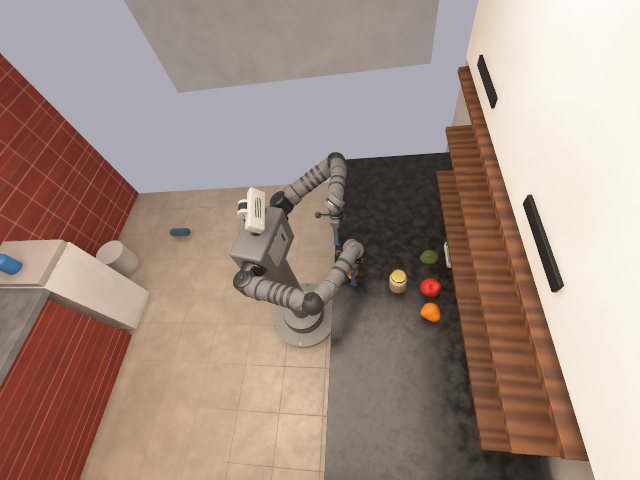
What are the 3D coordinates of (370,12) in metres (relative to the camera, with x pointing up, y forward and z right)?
(2.657, 3.737, 0.590)

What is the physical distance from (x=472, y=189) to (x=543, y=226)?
2.264 feet

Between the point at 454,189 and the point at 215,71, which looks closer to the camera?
the point at 454,189

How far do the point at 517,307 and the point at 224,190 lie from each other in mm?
3124

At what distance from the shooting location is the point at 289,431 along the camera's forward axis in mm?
2248

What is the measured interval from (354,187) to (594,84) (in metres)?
1.511

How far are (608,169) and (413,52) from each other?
13.947ft

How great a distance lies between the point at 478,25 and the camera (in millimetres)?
1216

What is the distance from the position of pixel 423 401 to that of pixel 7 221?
311.7cm

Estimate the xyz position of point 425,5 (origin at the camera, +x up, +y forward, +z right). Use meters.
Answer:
(2.668, 3.641, 1.201)

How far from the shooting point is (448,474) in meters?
1.247

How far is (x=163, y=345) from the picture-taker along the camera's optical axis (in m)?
2.735

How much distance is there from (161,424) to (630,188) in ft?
9.623

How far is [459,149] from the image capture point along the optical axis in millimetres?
1571

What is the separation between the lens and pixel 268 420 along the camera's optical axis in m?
2.305

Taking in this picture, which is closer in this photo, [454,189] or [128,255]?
[454,189]

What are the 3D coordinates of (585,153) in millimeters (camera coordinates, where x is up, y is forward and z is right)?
(169, 624, 518)

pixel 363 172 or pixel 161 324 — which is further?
pixel 161 324

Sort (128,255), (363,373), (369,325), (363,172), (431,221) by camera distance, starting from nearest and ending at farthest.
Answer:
(363,373) < (369,325) < (431,221) < (363,172) < (128,255)

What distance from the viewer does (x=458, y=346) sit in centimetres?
148.1

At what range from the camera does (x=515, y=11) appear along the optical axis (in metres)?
0.906

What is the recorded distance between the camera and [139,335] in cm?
282.0

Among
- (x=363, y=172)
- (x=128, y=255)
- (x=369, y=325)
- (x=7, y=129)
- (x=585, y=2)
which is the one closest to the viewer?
(x=585, y=2)
